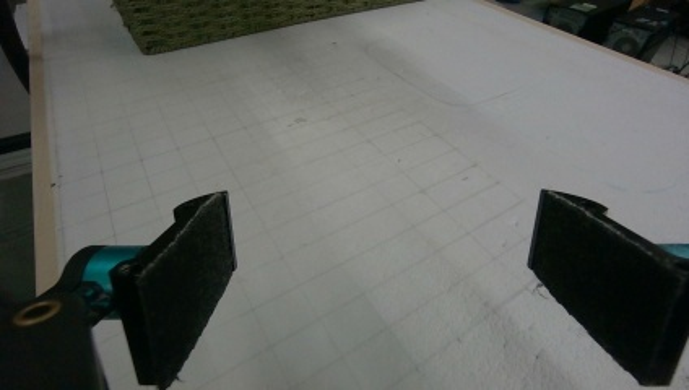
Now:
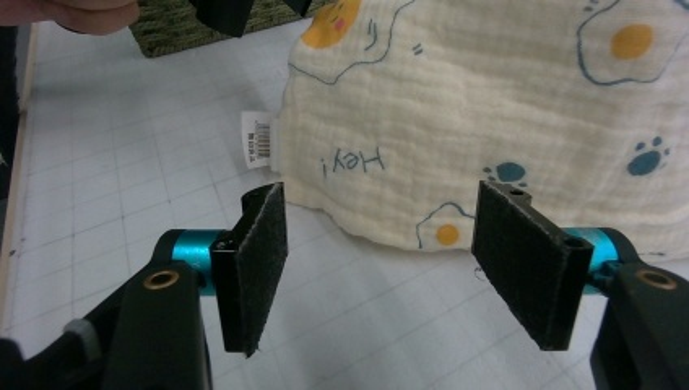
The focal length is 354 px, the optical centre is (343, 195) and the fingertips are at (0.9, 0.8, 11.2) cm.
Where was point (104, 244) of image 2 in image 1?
[129, 177]
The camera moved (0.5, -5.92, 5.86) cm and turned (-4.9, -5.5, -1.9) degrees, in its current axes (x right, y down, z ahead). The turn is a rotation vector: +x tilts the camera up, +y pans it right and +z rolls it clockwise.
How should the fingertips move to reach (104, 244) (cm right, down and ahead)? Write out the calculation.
In image 1: (129, 177)
Lens distortion: small
With the camera's turn undone = (129, 177) rotated by (4.9, 5.5, 1.9) degrees = (173, 142)
Parallax in y = 142 − 244 = -102 px
Pixels from centre = 142 − 195 = -53 px
Depth = (focal length × move down − pixels from centre × move ahead) / parallax = (354 × (-5.92) − (-53) × 5.86) / (-102) = (-2095.68 − (-310.58)) / (-102) = -1785.1 / (-102) = 17.5 cm
Right of the camera = (x − centre x) × depth / focal length = (104 − 343) × 17.5 / 354 = -11.8 cm
Down from the camera = (y − centre y) × depth / focal length = (244 − 195) × 17.5 / 354 = 2.4 cm
From the fingertips = (right, down, depth) − fingertips = (-11.8, 2.4, 17.5) − (0.9, 0.8, 11.2) = (-12.7, 1.6, 6.3) cm
Between the fingers? no
